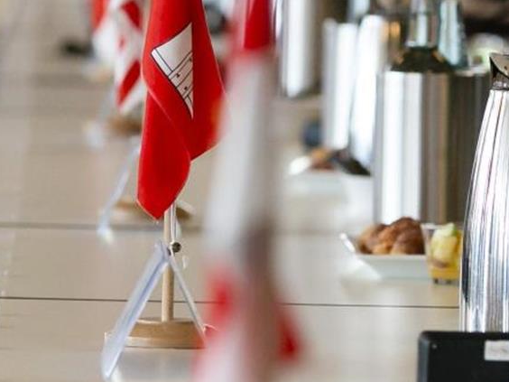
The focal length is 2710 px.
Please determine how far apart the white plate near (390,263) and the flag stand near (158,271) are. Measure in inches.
About 17.7 in.
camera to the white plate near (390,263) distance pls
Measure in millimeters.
That's 2627 mm.
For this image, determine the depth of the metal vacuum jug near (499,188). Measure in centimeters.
220.2 cm, roughly.
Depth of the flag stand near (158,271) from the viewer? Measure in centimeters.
Estimated at 222.6 cm.
